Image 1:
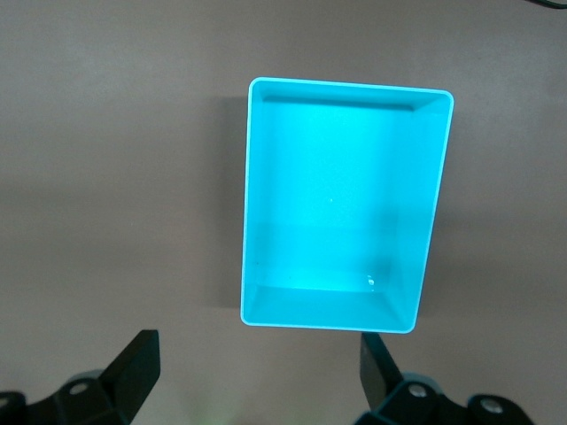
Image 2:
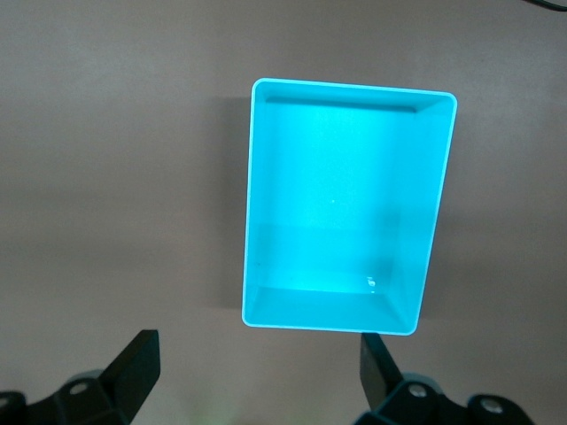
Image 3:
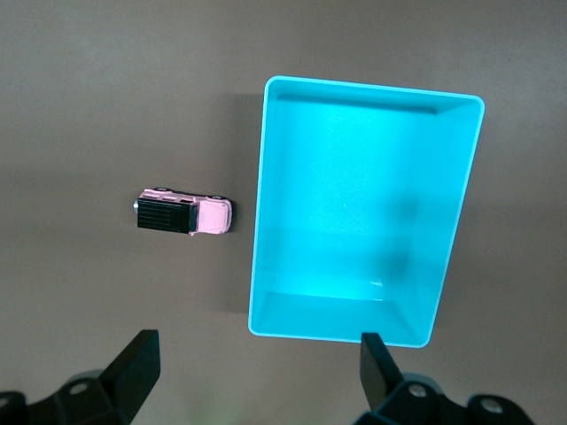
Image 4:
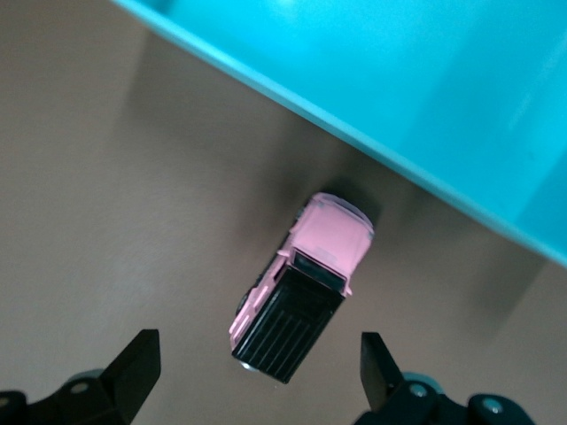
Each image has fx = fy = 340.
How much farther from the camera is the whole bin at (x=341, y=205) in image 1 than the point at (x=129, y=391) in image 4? 15.7 inches
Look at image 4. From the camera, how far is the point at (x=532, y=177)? about 8.7 inches
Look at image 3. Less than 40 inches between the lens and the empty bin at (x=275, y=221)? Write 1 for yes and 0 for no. 1
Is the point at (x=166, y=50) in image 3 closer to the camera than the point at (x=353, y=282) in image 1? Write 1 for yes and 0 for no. 1
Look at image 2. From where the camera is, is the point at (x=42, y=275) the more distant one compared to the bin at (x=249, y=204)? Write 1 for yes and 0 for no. 1
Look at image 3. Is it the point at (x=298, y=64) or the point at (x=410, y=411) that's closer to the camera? the point at (x=410, y=411)
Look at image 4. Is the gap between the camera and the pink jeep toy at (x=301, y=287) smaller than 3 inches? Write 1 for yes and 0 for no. 0
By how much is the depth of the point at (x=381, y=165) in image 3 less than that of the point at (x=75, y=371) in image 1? 4.5 inches
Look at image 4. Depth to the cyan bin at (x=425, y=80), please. about 8.4 inches
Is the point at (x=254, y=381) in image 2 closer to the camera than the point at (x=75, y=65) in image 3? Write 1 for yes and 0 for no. 0
